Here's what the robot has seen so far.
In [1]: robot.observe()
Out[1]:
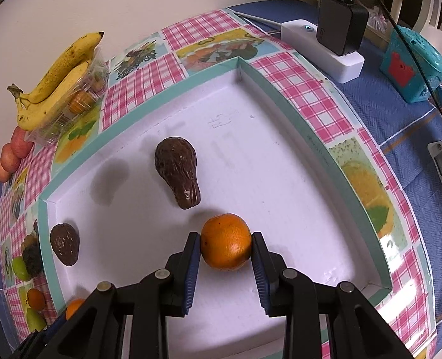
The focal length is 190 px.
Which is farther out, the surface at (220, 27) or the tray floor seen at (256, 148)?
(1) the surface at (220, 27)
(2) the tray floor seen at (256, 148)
1
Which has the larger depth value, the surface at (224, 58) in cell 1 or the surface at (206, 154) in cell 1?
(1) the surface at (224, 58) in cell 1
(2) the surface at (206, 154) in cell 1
1
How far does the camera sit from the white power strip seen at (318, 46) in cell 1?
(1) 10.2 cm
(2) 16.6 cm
2
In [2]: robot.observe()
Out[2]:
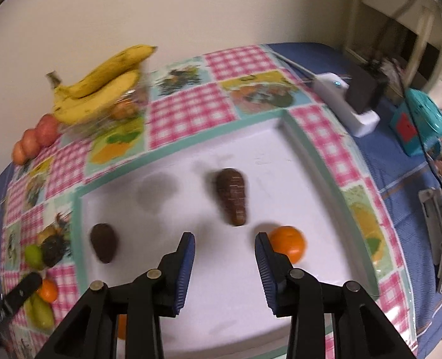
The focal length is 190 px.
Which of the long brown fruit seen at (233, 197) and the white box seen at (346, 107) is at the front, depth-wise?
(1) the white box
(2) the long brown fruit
2
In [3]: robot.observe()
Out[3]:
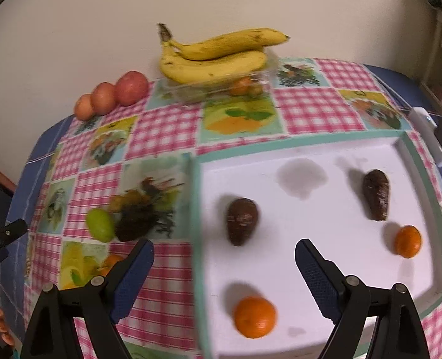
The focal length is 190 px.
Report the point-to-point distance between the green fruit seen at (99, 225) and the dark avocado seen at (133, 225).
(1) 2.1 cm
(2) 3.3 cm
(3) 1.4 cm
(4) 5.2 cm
4
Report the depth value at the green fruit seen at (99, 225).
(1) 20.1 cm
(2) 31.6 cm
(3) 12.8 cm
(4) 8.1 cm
1
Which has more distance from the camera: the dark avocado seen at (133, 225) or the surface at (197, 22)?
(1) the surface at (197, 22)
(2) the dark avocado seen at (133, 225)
1
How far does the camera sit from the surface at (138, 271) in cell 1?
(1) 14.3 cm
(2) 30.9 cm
1
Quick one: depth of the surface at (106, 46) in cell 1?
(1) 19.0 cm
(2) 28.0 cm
2
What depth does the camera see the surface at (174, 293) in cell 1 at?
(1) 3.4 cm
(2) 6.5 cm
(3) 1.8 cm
2
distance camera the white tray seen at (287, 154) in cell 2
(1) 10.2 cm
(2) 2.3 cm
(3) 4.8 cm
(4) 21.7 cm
4
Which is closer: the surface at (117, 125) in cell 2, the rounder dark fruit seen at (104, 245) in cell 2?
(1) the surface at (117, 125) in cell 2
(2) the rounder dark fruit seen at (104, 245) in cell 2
2
